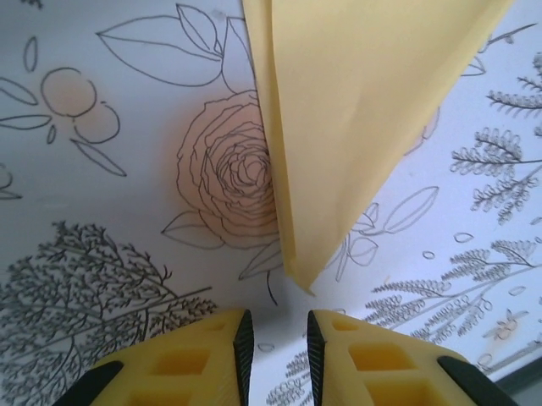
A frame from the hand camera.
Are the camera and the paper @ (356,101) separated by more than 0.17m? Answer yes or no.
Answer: No.
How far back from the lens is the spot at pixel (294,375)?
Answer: Around 0.108m.
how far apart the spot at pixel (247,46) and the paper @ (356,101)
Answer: Around 0.030m.
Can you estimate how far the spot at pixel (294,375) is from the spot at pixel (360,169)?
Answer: Around 0.071m.
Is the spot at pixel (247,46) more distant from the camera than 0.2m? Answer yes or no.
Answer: No.
